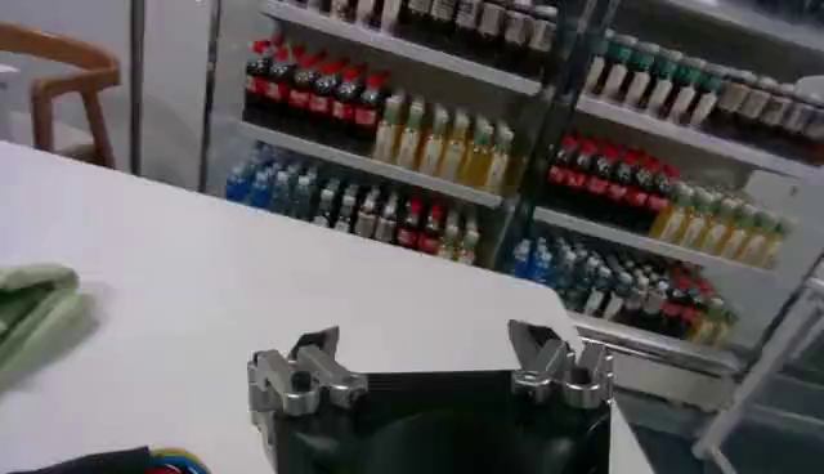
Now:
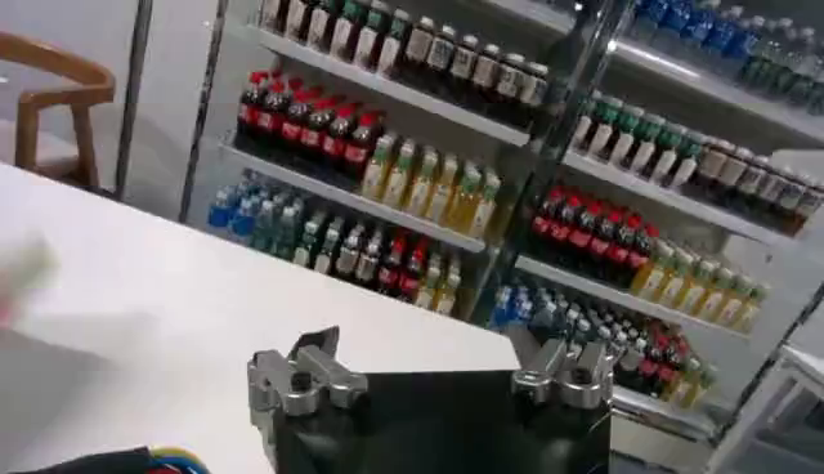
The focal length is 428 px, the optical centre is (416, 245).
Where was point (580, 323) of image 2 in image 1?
[600, 271]
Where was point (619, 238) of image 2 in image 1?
[638, 183]
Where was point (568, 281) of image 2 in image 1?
[587, 229]
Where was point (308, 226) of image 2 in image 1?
[324, 193]
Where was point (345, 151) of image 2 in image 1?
[355, 114]
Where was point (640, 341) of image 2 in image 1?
[662, 285]
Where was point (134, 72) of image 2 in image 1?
[136, 52]
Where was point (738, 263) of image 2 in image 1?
[761, 198]
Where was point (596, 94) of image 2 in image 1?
[609, 34]
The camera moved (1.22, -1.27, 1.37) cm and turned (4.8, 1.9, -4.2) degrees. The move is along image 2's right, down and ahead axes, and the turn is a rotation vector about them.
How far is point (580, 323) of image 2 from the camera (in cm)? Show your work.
In image 1: (600, 271)
Lens distortion: small
With the camera's turn undone = (600, 271) rotated by (-4.8, -1.9, 4.2) degrees = (581, 320)
Disparity in y = 320 - 323 = -3 px, too small to triangulate
Estimated depth ≈ 146.2 cm
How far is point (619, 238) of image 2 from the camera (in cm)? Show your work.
In image 1: (638, 183)
Lens distortion: small
With the camera's turn undone = (638, 183) rotated by (-4.8, -1.9, 4.2) degrees = (621, 235)
Disparity in y = 235 - 238 = -3 px, too small to triangulate
Estimated depth ≈ 138.2 cm
